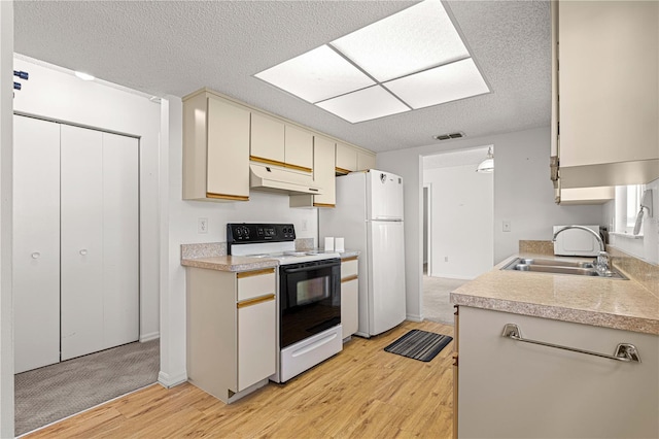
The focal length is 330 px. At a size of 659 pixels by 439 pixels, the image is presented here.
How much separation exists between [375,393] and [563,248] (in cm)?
209

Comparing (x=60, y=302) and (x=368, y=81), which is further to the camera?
(x=60, y=302)

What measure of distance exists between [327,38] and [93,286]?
2.92 m

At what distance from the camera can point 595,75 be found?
105 centimetres

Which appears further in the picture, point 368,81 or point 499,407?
point 368,81

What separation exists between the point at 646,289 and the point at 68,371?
12.2 feet

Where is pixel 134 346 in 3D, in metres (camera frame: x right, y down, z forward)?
(-1.86, 1.21, 3.11)

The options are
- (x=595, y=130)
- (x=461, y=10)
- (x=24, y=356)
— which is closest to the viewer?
(x=595, y=130)

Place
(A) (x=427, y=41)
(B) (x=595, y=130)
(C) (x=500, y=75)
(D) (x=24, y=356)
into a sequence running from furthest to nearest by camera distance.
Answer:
1. (D) (x=24, y=356)
2. (C) (x=500, y=75)
3. (A) (x=427, y=41)
4. (B) (x=595, y=130)

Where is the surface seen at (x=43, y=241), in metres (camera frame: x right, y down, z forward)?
(-2.34, 0.18, 2.67)

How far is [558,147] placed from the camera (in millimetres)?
1164

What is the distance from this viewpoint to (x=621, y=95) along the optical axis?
1.02 metres

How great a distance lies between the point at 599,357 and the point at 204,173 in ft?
7.57

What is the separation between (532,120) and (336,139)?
6.23 feet

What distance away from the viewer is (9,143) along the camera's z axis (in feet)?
1.64

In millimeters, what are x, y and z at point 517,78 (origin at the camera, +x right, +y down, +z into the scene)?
(1237, -925, 2145)

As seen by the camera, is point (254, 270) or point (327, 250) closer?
point (254, 270)

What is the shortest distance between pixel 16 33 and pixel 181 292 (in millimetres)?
1747

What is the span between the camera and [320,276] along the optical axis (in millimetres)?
2764

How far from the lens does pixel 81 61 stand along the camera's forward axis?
1923mm

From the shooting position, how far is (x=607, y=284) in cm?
148

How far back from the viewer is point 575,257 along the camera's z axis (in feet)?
9.36

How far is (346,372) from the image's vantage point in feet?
8.52
